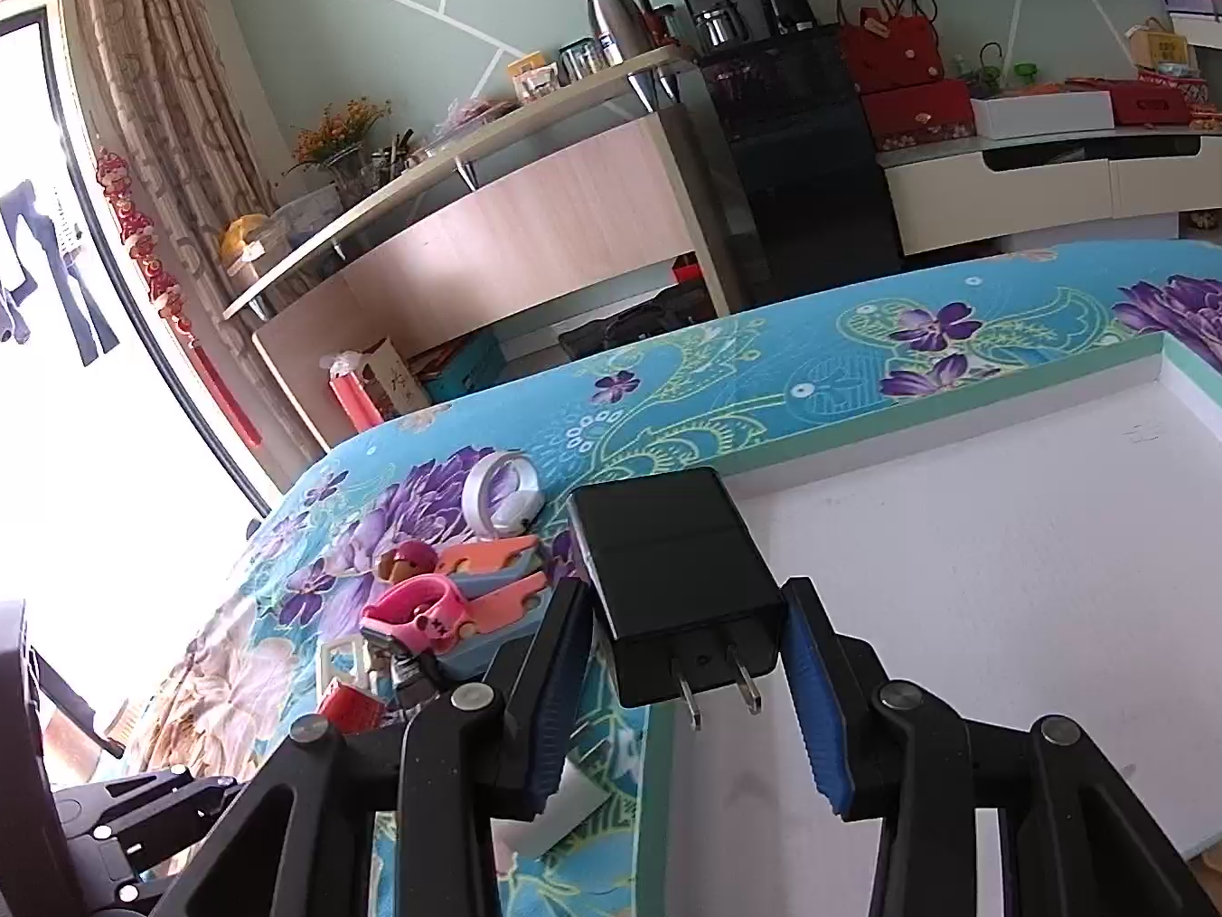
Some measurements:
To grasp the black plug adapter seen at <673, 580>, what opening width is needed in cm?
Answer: 3.8cm
